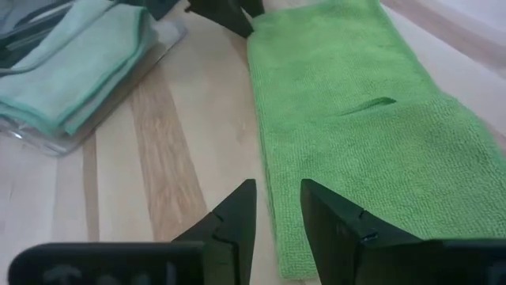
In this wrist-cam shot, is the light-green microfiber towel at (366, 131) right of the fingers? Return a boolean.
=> true
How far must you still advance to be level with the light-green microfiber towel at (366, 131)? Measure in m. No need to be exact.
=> 0.09 m
